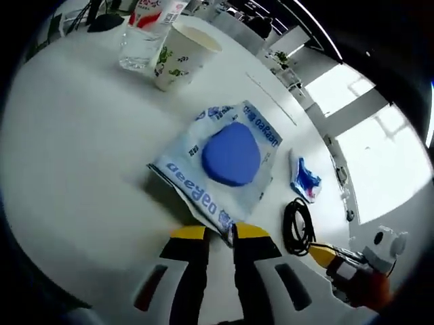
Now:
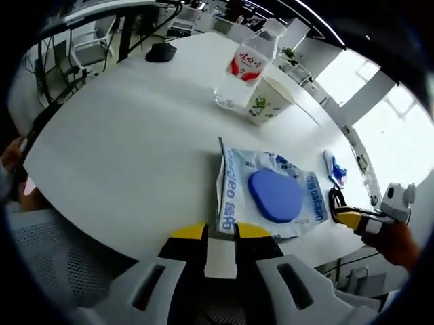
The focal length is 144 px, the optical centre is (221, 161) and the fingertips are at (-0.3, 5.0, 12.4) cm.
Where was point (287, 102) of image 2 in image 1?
[202, 49]
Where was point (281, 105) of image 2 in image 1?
[189, 53]
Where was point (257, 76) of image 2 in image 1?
[157, 21]
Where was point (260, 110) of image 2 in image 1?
[162, 65]
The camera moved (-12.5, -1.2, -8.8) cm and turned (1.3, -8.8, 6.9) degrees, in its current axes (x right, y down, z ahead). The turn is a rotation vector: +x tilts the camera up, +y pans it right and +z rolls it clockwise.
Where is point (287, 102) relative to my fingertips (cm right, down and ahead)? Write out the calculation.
In image 1: (202, 49)
Lens distortion: too large to triangulate
Estimated depth ≈ 19.8 cm
Right of the camera ≈ 10.7 cm
Down from the camera ≈ -9.4 cm
From the fingertips = (right, down, depth) − fingertips = (10.7, -9.4, 19.8) − (-0.3, 5.0, 12.4) = (11.0, -14.4, 7.4) cm
Is that point where the fingertips would close? no
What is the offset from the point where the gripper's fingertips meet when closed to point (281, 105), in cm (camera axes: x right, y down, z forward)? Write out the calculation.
In image 1: (189, 53)
Lens distortion: too large to triangulate
Estimated depth ≈ 20.7 cm
Right of the camera ≈ 9.8 cm
Down from the camera ≈ -9.1 cm
From the fingertips = (right, down, depth) − fingertips = (9.8, -9.1, 20.7) − (-0.3, 5.0, 12.4) = (10.1, -14.1, 8.3) cm
Is that point where the fingertips would close? no
